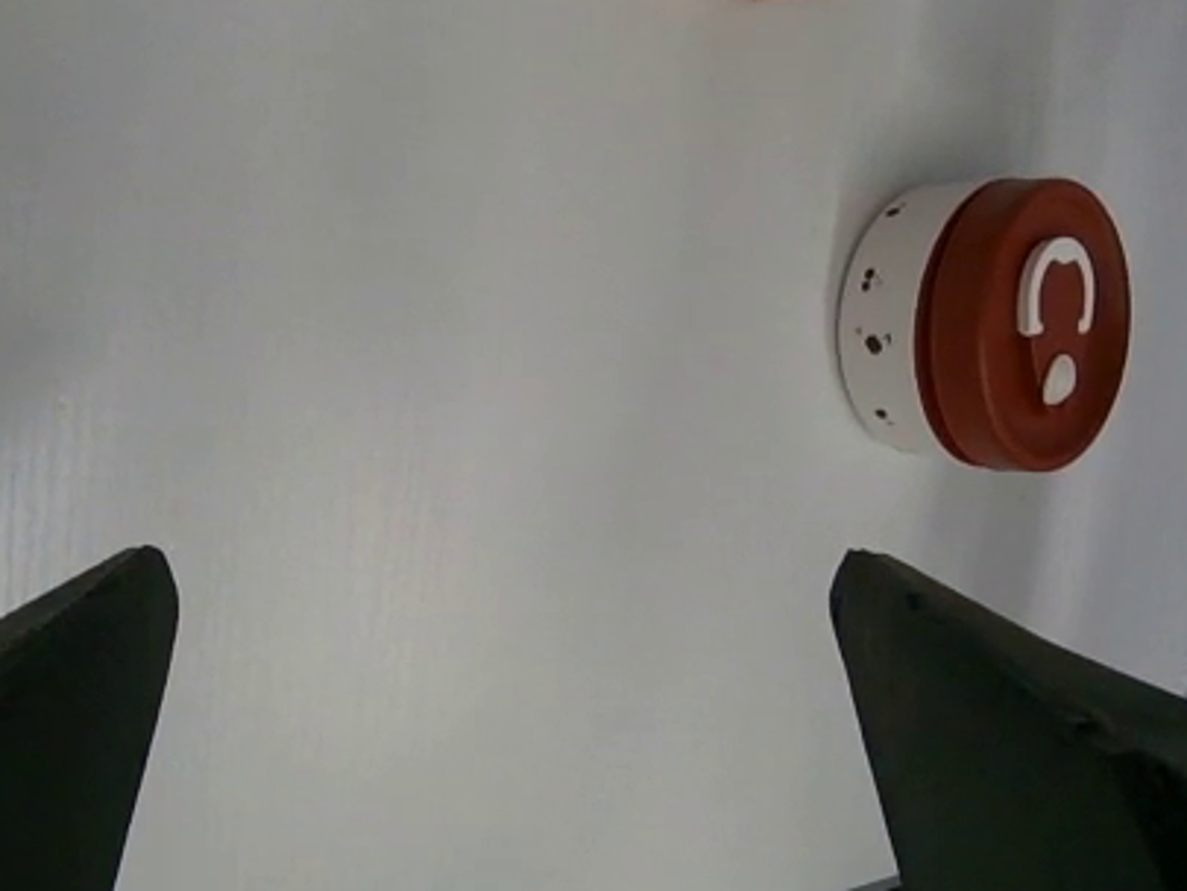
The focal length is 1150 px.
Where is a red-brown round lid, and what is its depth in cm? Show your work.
Pixel: (1027, 315)
Opposite edges: (1018, 467), (1032, 183)
Apparent span = √((1032 − 1018)² + (467 − 183)²) = 284 px
Physical span ≈ 10.7 cm
Distance from the camera = focal length × physical span ÷ apparent span = 1150 × 10.7 ÷ 284 = 43.3 cm
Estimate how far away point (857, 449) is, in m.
0.479
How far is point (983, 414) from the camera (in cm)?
42.2
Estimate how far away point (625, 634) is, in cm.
41.1
